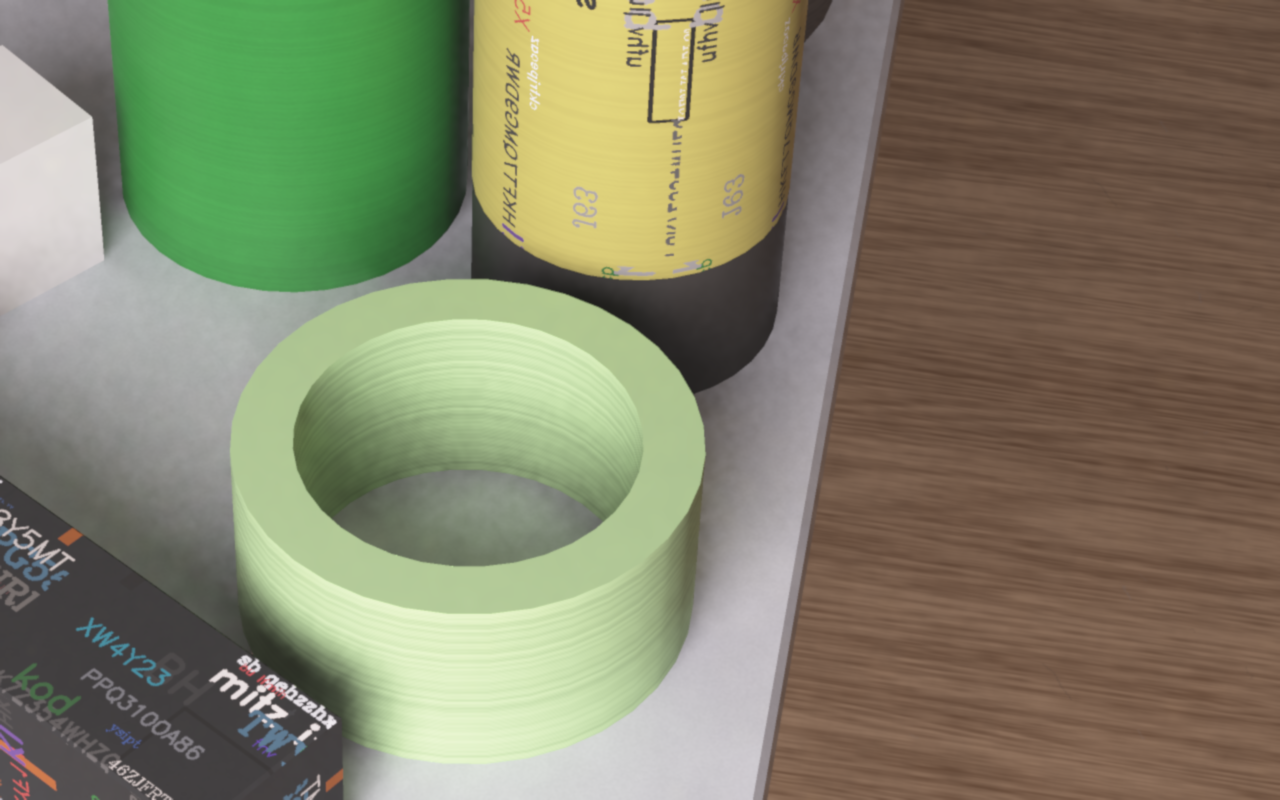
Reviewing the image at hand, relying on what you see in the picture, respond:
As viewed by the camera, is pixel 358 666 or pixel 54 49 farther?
pixel 54 49

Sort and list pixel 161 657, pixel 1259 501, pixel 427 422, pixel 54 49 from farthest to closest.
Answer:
pixel 1259 501
pixel 54 49
pixel 427 422
pixel 161 657

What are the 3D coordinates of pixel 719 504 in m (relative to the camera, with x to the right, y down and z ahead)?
(0.019, 0.024, 0.807)

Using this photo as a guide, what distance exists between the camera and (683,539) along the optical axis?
743 mm

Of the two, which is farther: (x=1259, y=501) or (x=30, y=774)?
(x=1259, y=501)

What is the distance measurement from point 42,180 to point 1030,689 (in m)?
0.835

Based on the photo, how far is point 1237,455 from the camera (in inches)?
66.54

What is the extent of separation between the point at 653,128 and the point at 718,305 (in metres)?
0.062

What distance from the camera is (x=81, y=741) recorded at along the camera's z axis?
2.288 ft

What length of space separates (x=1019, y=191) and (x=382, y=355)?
1084 millimetres

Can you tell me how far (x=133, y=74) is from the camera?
82.8 cm

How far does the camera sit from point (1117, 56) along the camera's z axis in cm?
191.1

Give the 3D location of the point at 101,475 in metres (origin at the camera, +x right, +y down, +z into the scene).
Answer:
(-0.125, 0.018, 0.805)

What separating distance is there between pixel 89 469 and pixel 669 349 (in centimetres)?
13.9

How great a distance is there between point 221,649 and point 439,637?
0.148 feet

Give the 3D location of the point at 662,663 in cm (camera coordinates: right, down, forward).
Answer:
(0.5, 5.8, 76.2)

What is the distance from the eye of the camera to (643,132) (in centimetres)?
77.1

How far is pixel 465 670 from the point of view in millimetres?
727

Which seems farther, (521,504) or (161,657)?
(521,504)

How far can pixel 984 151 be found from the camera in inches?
72.74

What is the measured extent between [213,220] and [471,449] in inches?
3.59

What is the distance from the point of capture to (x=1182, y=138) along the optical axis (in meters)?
1.863

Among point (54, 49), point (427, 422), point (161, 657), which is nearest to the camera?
point (161, 657)
